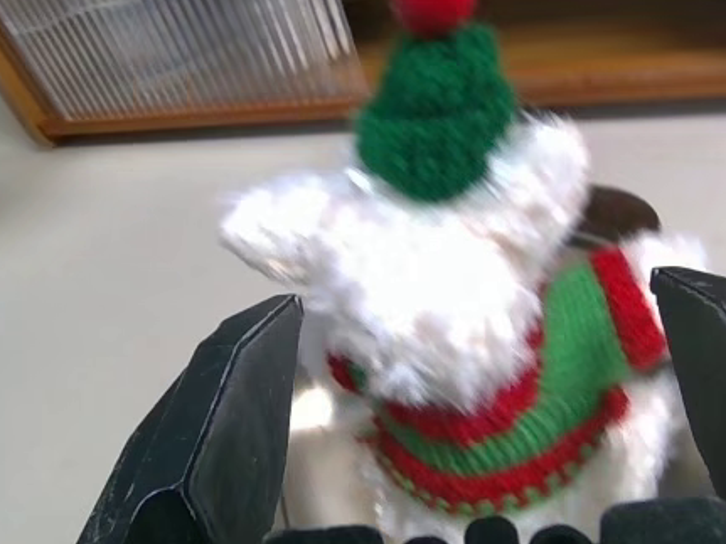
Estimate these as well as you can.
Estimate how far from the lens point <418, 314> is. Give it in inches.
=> 4.9
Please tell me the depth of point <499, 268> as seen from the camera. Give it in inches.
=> 5.0
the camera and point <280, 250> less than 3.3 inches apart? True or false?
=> False.
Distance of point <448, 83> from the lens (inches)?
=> 4.7
